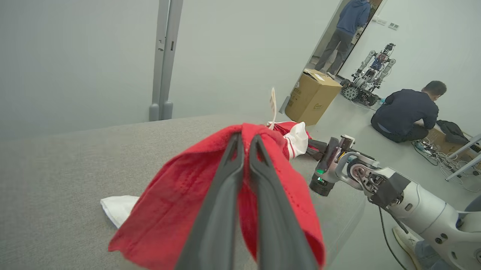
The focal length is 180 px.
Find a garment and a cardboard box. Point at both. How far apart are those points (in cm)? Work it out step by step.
Garment: at (408, 107), depth ≈ 174.4 cm
Cardboard box: at (313, 96), depth ≈ 128.2 cm
Gap across the image ≈ 114.4 cm
Depth gap = 174.4 − 128.2 = 46.2 cm
Total distance = √(gap across the image² + depth gap²) = √(114.4² + 46.2²) = 123.4 cm
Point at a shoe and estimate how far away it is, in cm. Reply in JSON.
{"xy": [408, 240], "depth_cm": 81.8}
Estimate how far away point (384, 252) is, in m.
0.771
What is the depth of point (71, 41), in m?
0.466
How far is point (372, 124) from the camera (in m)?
2.057
